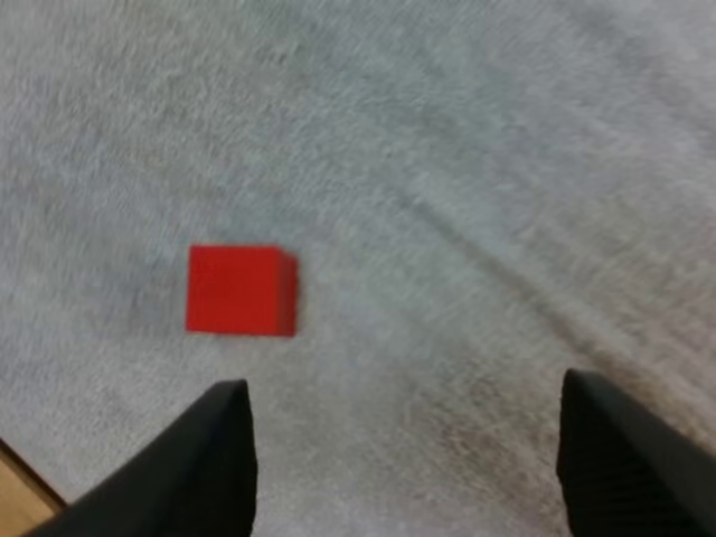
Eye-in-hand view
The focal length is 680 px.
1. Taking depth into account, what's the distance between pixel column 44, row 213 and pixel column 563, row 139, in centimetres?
25.7 centimetres.
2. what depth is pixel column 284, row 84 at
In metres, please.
0.341 metres.
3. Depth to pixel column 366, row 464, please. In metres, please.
0.313 metres.
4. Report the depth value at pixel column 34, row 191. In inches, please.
13.6 inches.
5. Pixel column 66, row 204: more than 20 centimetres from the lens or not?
Yes.
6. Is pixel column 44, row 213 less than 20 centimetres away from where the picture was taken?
No.
